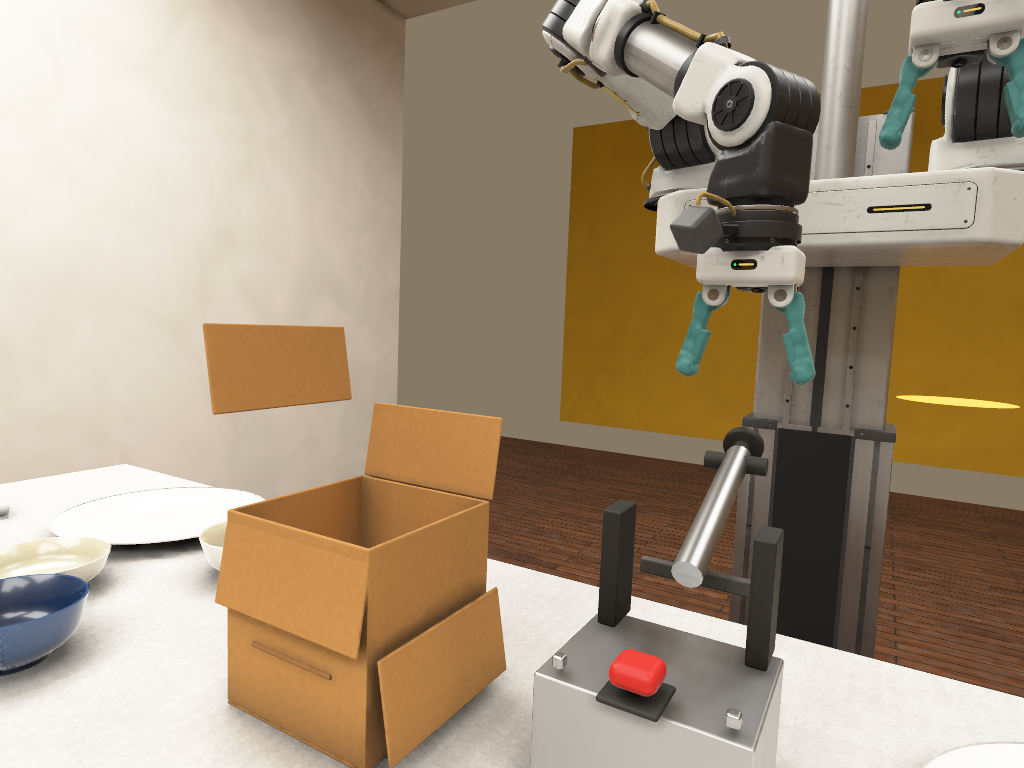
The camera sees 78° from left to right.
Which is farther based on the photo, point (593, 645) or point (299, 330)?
point (299, 330)

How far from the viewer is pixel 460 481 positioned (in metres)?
0.531

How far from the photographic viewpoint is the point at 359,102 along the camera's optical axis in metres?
3.862

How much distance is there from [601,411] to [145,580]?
20.691 ft

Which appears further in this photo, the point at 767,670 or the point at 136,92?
the point at 136,92

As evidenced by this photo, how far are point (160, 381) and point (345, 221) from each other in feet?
4.824

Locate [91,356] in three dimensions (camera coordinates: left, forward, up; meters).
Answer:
(1.780, 2.672, 0.116)

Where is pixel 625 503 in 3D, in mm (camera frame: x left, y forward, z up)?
(-84, 466, -88)

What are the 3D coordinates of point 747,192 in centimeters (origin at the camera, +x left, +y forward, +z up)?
(-17.3, 46.3, 14.1)

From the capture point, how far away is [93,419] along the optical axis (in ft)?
8.854

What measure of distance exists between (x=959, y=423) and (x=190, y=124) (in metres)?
5.891

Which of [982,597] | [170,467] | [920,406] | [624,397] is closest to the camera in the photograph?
[982,597]

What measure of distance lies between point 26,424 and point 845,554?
2862 mm

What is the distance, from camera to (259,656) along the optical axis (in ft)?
1.487

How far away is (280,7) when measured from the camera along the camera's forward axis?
3329 mm

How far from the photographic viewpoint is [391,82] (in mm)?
4087

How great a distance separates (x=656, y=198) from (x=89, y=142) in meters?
2.690

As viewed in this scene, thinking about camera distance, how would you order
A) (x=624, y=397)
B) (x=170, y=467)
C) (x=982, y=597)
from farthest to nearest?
1. (x=624, y=397)
2. (x=170, y=467)
3. (x=982, y=597)

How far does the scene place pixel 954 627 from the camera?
232.7 cm

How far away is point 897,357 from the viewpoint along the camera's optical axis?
5423 millimetres

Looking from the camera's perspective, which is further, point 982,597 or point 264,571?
point 982,597

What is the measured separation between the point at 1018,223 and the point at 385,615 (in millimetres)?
760

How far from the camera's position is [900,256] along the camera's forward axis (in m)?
0.817
